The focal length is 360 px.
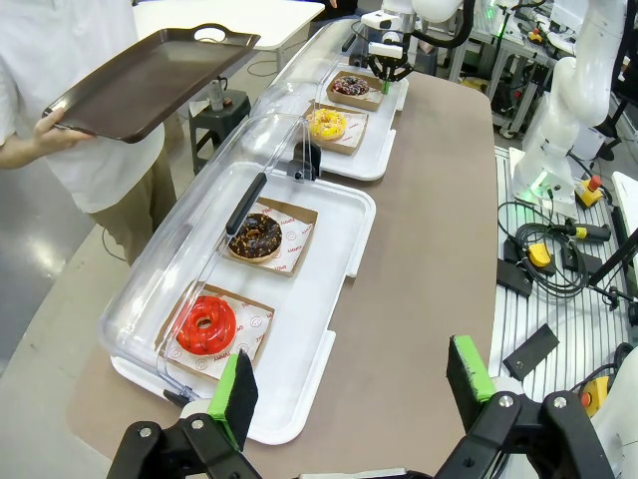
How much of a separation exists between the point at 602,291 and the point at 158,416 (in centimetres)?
102.4

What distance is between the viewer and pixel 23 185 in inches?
67.94

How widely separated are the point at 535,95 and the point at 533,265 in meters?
2.14

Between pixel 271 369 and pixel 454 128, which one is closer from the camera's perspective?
pixel 271 369

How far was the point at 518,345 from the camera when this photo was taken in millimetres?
681

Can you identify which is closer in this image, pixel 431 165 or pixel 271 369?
pixel 271 369

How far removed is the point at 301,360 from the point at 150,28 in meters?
1.35

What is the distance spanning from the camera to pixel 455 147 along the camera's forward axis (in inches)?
35.92

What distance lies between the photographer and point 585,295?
77.8 cm

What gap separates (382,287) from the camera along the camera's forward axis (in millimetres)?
611

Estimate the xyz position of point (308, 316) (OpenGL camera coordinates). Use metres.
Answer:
(-0.004, -0.107, -0.551)

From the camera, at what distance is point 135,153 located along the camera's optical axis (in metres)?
0.74

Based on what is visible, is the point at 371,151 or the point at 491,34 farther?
the point at 491,34

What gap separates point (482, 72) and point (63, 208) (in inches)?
123.46

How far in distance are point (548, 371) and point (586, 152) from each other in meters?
2.00

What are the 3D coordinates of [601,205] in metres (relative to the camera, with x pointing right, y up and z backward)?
(1.001, 0.145, -0.955)

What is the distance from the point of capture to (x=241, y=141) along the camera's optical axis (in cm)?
57.4

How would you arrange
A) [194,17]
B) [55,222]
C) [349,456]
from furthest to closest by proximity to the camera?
[55,222], [194,17], [349,456]

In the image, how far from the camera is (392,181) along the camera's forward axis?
784 millimetres

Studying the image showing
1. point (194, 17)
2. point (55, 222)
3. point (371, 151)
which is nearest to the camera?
point (371, 151)

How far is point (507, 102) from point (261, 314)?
107.09 inches

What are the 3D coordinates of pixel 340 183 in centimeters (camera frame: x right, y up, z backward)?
(6.2, 13.5, -75.2)

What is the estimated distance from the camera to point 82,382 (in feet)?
1.56
